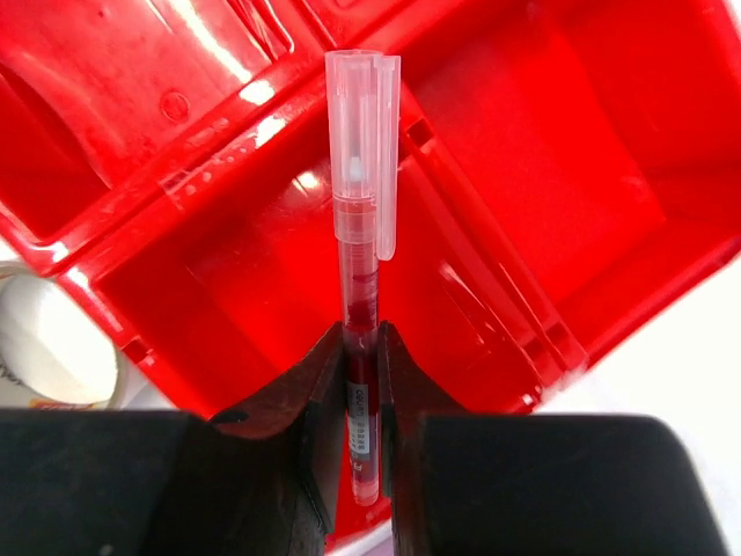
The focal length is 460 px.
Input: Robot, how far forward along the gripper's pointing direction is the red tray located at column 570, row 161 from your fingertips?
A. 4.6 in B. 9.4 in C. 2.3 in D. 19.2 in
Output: A. 4.6 in
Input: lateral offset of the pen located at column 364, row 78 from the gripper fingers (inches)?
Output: right by 0.1 in
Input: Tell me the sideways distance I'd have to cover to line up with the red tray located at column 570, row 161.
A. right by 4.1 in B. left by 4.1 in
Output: A. right by 4.1 in
